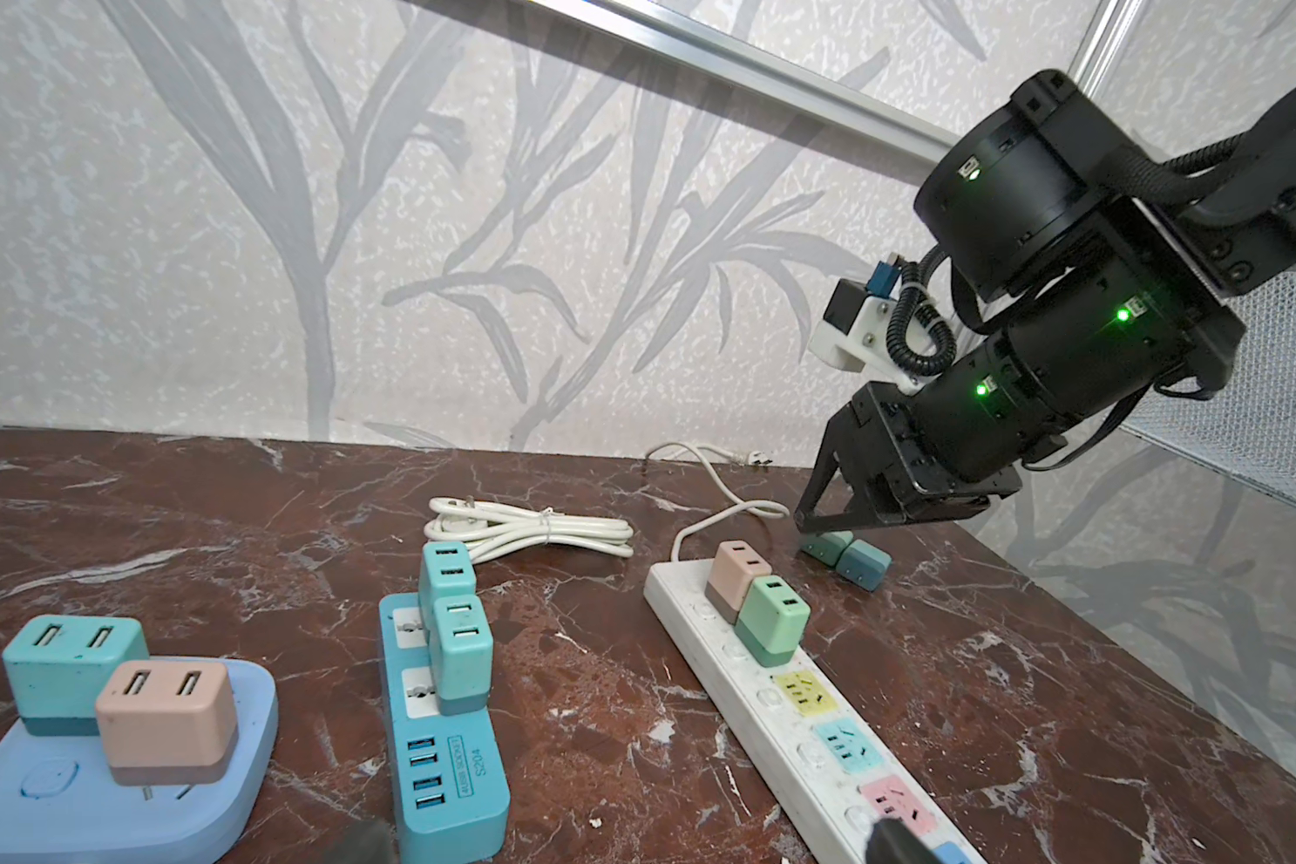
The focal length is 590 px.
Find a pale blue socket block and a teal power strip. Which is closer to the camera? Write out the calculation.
Pale blue socket block: at (66, 651), depth ≈ 24.3 cm
Teal power strip: at (444, 753), depth ≈ 29.7 cm
Depths: 24.3 < 29.7
Answer: pale blue socket block
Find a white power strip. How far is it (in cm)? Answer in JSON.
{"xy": [838, 782], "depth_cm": 34.3}
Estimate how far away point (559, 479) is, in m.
0.63
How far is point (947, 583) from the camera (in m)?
0.65
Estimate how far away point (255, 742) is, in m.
0.28
